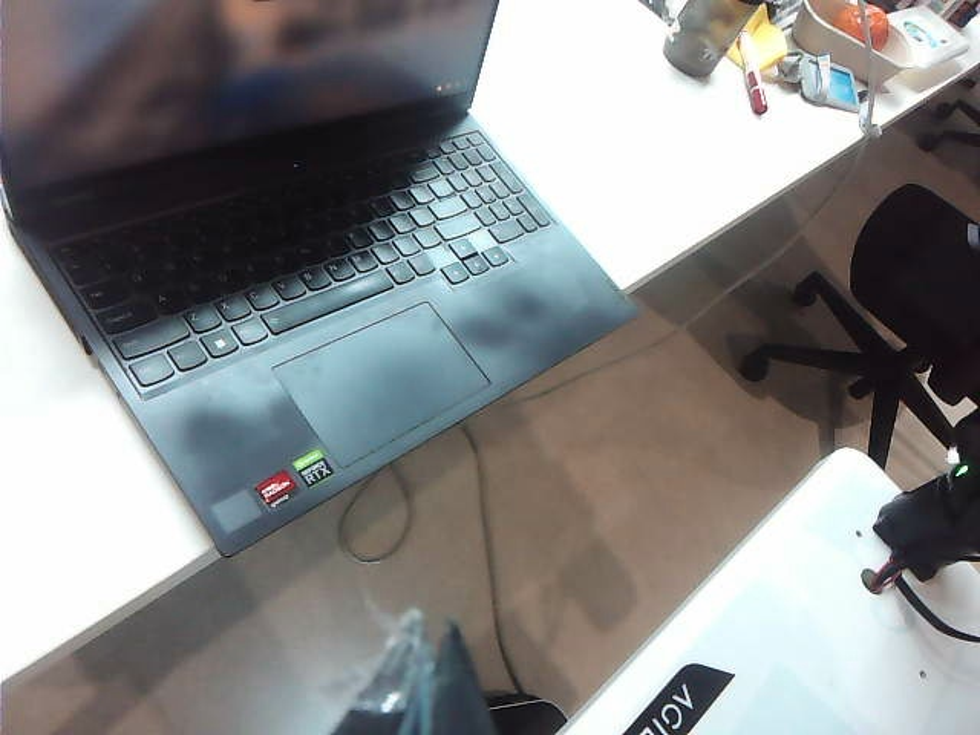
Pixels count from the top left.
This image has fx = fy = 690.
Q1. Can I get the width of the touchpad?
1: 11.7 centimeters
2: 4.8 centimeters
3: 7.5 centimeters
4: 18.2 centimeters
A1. 3

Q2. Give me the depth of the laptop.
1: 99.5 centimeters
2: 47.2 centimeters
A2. 2

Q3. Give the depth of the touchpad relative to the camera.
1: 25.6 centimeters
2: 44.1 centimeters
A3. 2

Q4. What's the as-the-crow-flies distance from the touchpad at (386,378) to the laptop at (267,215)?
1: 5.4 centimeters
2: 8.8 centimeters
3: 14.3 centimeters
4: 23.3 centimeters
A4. 3

